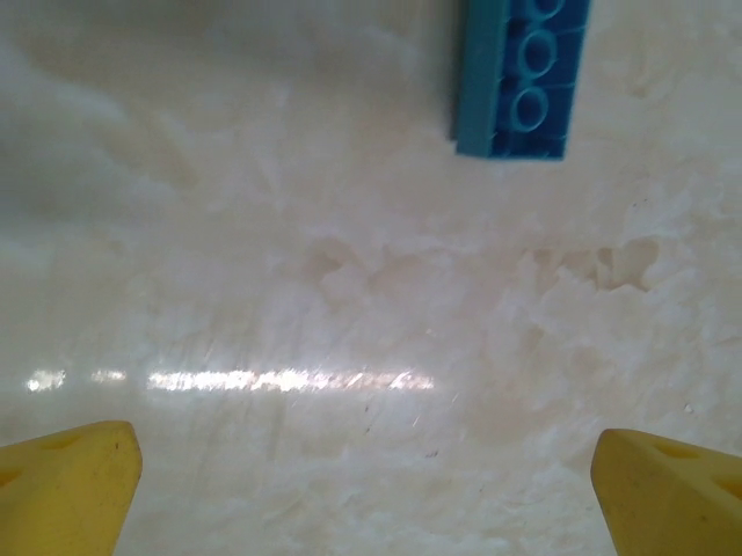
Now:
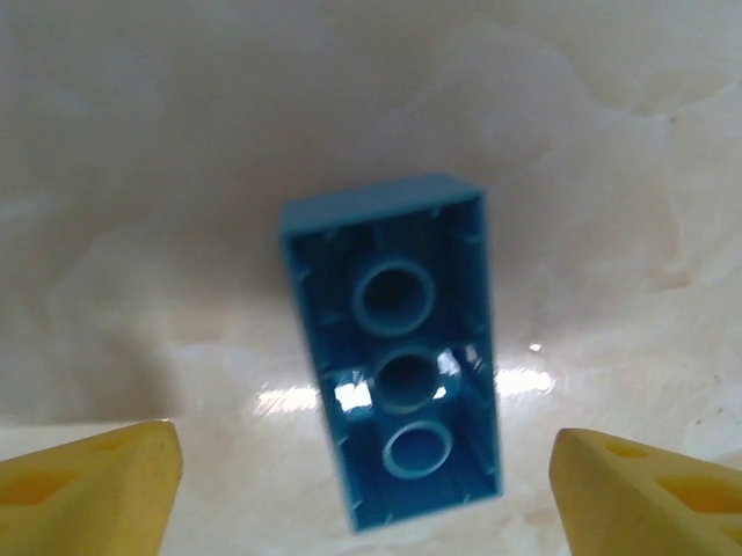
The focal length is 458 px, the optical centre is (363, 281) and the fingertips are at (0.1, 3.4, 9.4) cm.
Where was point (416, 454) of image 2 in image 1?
[525, 118]
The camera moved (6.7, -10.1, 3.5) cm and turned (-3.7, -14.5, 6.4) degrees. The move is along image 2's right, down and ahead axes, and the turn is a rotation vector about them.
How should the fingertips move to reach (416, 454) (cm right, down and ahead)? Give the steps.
Match in image 1: (525, 118)
Lens distortion: small
Corrected for the turn = (525, 118) rotated by (3.7, 14.5, -6.4) degrees = (653, 32)
Parallax in y = 32 − 454 = -422 px
Pixels from centre = 32 − 281 = -249 px
Depth = (focal length × move down − pixels from centre × move ahead) ÷ parallax = (458 × (-10.1) − (-249) × 3.5) ÷ (-422) = (-4625.8 − (-871.5)) ÷ (-422) = -3754.3 ÷ (-422) = 8.9 cm
Right of the camera = (x − centre x) × depth ÷ focal length = (416 − 363) × 8.9 ÷ 458 = 1.0 cm
Down from the camera = (y − centre y) × depth ÷ focal length = (454 − 281) × 8.9 ÷ 458 = 3.4 cm
From the fingertips = (right, down, depth) − fingertips = (1.0, 3.4, 8.9) − (0.1, 3.4, 9.4) = (0.9, 0.0, -0.5) cm
Would closing now pinch that exact spot? yes
